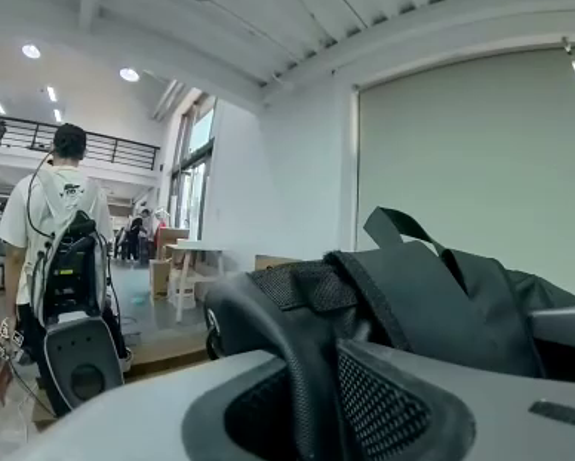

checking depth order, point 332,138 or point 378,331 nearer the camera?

Should be point 378,331.

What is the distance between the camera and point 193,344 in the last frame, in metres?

Approximately 1.82 m.

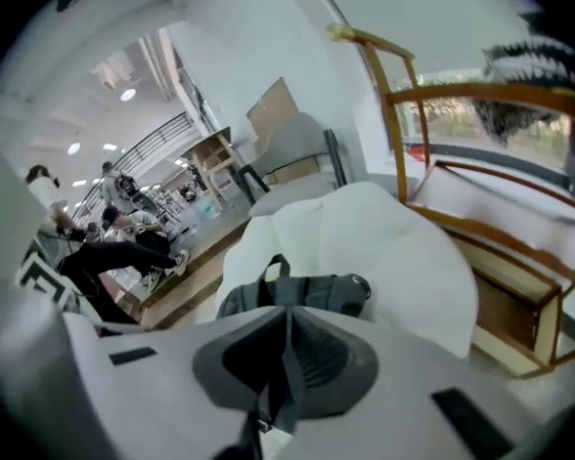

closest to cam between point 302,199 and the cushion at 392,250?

The cushion at 392,250, I think.

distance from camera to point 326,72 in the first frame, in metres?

Somewhere near 1.77 m.

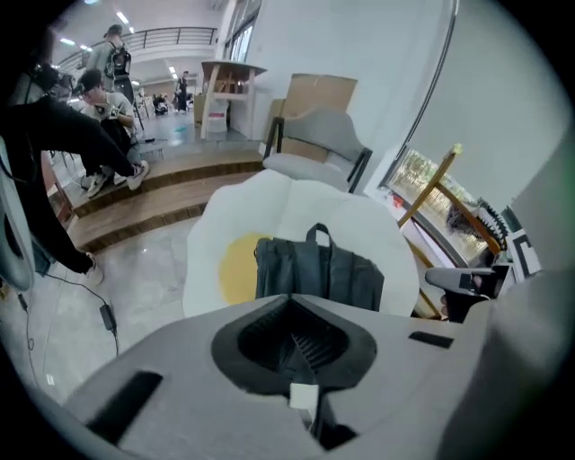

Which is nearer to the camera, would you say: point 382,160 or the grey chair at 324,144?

Looks like point 382,160.

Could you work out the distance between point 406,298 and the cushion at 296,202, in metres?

approx 0.54 m

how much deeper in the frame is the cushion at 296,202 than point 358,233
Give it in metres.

0.09 m, approximately.

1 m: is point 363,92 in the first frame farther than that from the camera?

yep

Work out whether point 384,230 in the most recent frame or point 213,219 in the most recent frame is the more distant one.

Looks like point 213,219 in the most recent frame.

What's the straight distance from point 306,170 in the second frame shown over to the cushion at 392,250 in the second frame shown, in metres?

roughly 0.83 m

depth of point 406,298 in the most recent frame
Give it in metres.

The camera is 0.33 m from point 406,298 in the most recent frame.

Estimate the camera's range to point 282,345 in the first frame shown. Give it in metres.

0.09 m from the camera.

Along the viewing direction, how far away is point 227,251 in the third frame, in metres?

Depth: 0.48 m.

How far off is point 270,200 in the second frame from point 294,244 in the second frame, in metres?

0.27 m or so.

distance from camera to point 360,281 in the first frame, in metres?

It's roughly 0.11 m from the lens.

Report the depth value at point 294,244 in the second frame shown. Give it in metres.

Roughly 0.54 m.

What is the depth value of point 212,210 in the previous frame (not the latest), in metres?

About 2.00 m.

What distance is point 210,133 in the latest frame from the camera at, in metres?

Maybe 1.27 m.

